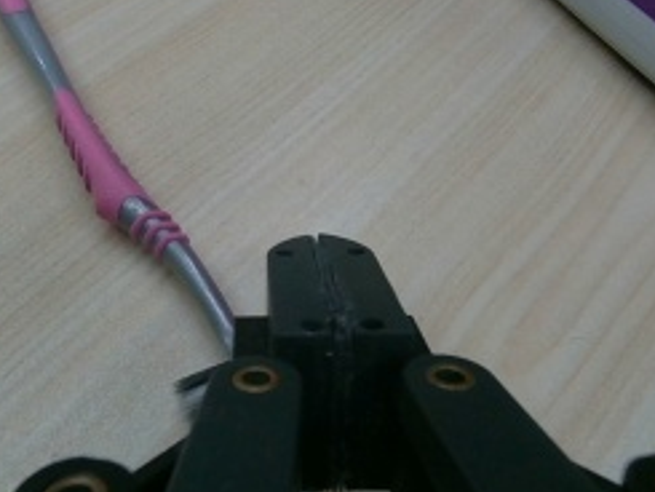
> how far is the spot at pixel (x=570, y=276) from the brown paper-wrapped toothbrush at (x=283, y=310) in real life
no brown paper-wrapped toothbrush in this image
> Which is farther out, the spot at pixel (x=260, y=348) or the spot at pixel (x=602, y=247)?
the spot at pixel (x=602, y=247)
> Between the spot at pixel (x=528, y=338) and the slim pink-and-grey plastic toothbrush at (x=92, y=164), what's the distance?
approximately 10.6 centimeters
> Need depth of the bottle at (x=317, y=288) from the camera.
no bottle in view
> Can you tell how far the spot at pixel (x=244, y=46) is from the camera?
approximately 16.6 centimeters
